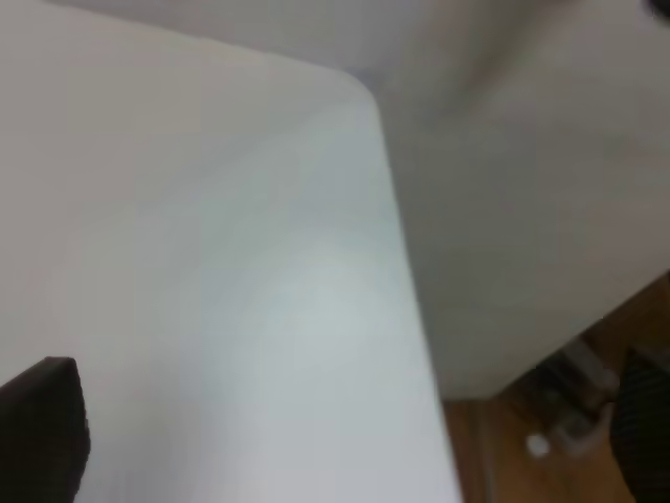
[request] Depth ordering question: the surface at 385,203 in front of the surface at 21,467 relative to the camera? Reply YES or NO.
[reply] NO
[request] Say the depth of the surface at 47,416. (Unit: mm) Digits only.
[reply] 102
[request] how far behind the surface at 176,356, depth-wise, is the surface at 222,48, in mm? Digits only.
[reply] 129
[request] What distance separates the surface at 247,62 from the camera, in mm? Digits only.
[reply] 397
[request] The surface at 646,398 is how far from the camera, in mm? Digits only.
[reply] 113
